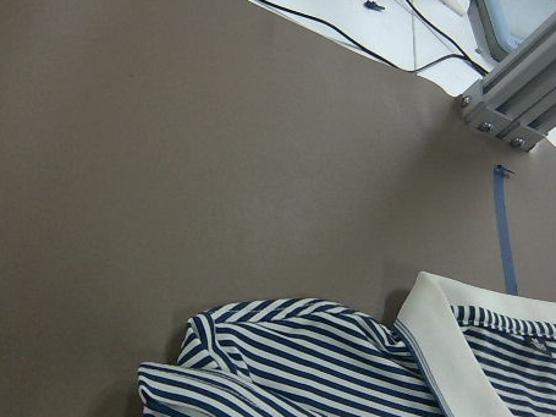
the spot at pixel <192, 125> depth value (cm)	33.2
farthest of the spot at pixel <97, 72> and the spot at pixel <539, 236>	spot at pixel <539, 236>
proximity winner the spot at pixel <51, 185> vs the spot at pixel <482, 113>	spot at pixel <51, 185>
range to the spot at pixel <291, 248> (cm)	31.8
